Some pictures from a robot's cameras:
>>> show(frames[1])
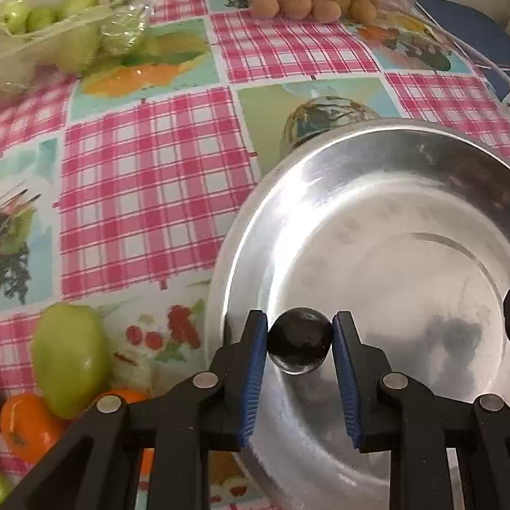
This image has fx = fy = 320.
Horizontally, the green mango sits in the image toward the left.
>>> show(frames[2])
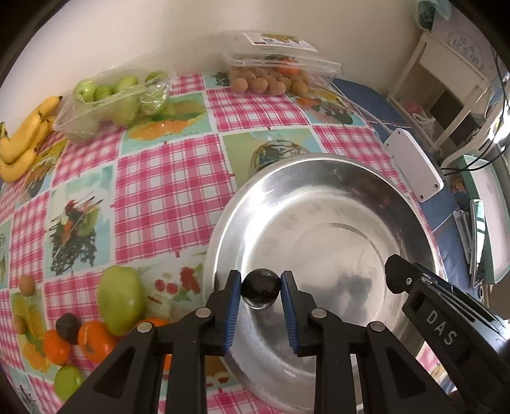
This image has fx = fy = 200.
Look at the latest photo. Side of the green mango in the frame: left.
